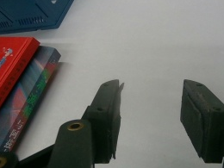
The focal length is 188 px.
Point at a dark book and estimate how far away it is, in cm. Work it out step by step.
Position in the image: (33, 95)
Edge pixels: (2, 107), (26, 122)
Size in the image = sqrt((26 - 2)^2 + (122 - 107)^2) = 28 px
Real size ≈ 3.0 cm
Distance = focal length * real size / size in the image = 188 * 3.0 / 28 = 20.1 cm
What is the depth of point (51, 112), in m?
0.213
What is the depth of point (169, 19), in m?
0.224
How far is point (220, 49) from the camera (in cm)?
18.1
